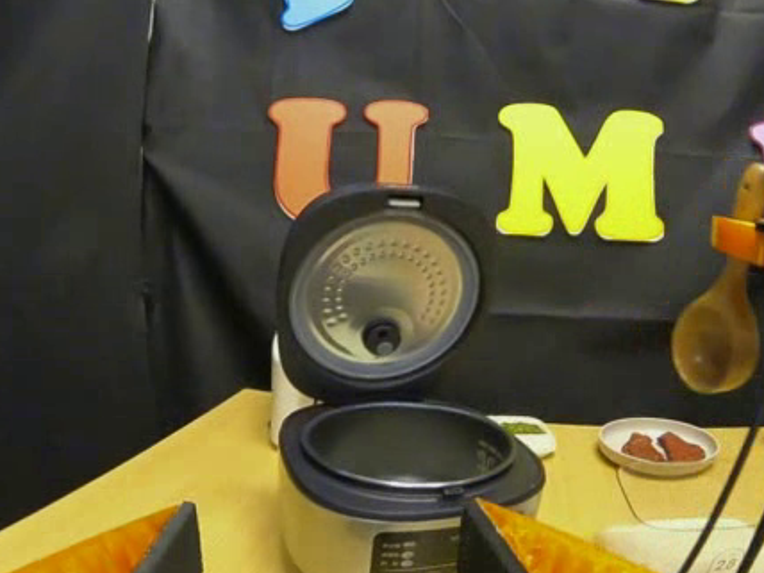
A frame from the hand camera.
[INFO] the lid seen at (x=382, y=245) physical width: 0.199 meters
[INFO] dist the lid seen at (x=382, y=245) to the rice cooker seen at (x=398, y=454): 0.223 meters
